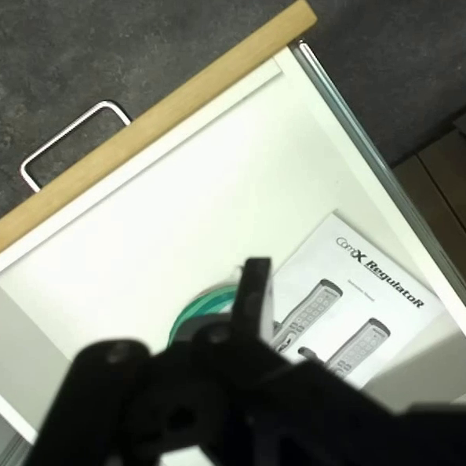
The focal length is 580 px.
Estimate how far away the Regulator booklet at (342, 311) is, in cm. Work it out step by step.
Actual size ≈ 14.6 cm
Edges: (284, 264), (395, 355)
Apparent size = √((395 − 284)² + (355 − 264)²) = 144 px
Distance = focal length × actual size ÷ apparent size = 580 × 14.6 ÷ 144 = 58.8 cm
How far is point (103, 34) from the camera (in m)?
1.248
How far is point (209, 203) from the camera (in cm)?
53.8
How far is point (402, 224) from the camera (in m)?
0.446
